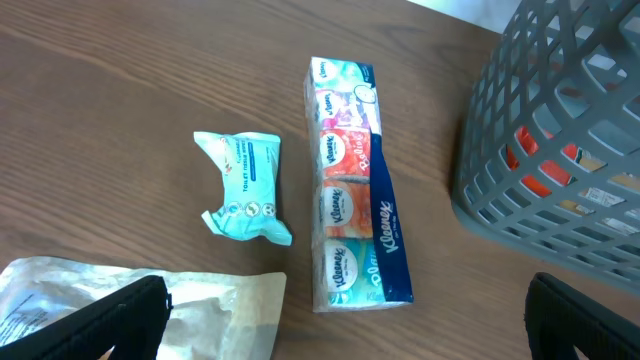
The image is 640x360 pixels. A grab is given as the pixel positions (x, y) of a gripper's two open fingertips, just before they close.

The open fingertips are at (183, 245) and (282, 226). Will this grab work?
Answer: No

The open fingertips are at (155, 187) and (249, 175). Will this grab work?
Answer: No

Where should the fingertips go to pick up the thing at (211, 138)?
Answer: [[210, 188], [288, 183]]

